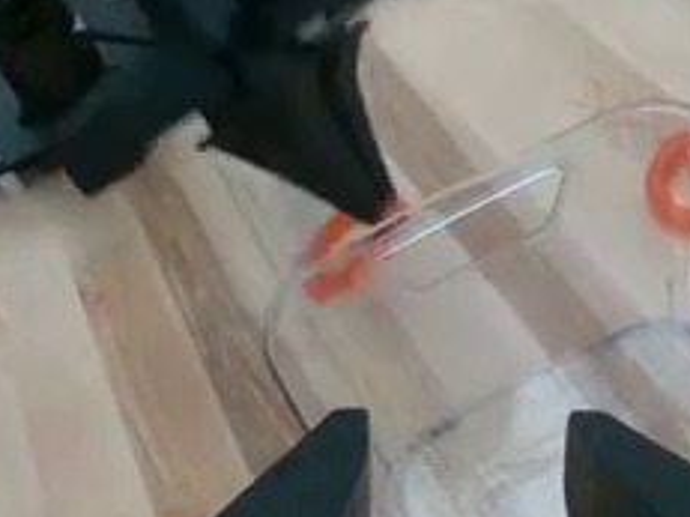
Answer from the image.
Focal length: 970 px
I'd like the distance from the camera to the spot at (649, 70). Approx. 49 cm
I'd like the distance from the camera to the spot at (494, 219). Approx. 46 cm
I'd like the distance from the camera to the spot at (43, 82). Approx. 56 cm
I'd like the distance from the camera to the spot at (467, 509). Approx. 37 cm
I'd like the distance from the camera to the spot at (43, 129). Approx. 57 cm
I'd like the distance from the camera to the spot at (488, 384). Approx. 40 cm
